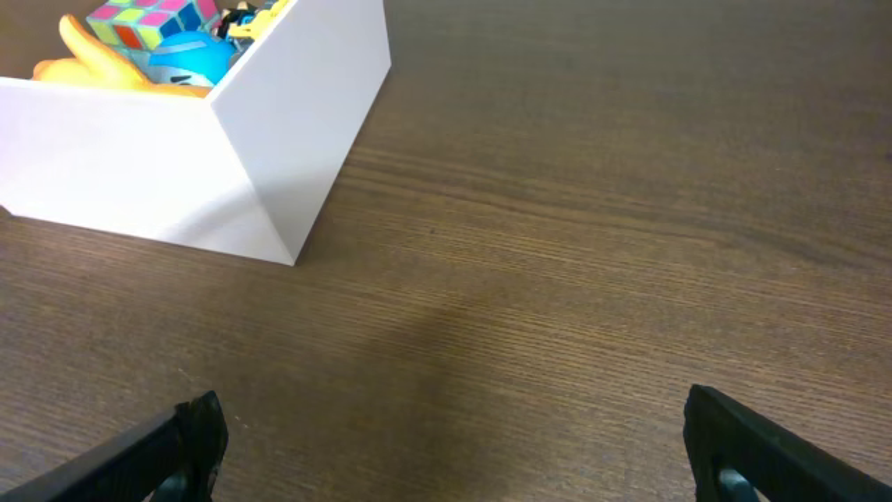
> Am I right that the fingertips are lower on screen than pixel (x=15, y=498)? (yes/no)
No.
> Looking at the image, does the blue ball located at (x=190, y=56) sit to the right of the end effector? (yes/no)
No.
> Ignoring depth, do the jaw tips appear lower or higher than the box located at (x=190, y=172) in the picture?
Lower.
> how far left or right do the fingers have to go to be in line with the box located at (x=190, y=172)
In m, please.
Left: 0.111 m.
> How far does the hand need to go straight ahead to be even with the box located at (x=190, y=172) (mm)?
120 mm.
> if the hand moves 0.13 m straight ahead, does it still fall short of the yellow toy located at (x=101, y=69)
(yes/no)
Yes.
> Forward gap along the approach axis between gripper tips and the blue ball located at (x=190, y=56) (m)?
0.217 m.
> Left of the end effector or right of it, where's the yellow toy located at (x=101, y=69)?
Left.
